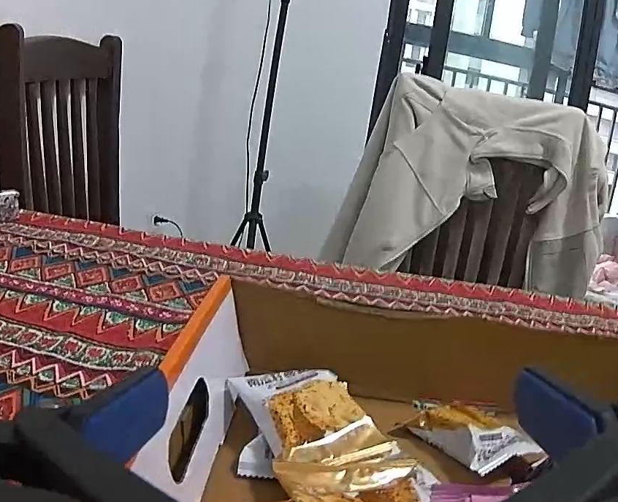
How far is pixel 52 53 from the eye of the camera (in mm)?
765

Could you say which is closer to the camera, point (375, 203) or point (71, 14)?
point (71, 14)

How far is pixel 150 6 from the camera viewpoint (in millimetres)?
1178

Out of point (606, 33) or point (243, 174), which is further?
point (606, 33)

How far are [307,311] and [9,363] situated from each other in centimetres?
19.9

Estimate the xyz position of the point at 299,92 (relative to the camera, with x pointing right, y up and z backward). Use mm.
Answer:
(-32, 499, -1679)

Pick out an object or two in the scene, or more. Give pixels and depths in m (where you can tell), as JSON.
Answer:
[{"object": "gold foil packet", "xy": [348, 468], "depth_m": 0.230}, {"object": "clear-and-white biscuit packet", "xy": [296, 403]}, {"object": "open box", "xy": [442, 334], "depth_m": 0.333}]

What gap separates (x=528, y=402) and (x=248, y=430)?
205 mm

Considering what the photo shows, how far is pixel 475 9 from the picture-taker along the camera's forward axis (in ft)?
5.91

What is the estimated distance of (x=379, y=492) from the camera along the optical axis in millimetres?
213

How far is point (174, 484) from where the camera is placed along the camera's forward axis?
206mm

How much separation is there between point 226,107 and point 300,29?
0.36 metres

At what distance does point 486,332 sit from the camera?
33.0 centimetres

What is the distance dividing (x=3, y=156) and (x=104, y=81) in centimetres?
35.8

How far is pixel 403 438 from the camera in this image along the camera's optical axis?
1.018ft

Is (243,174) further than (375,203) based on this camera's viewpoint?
Yes

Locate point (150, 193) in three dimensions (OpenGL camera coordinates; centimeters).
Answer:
(-43.5, 15.6, -145.5)

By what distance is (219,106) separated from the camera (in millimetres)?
1774
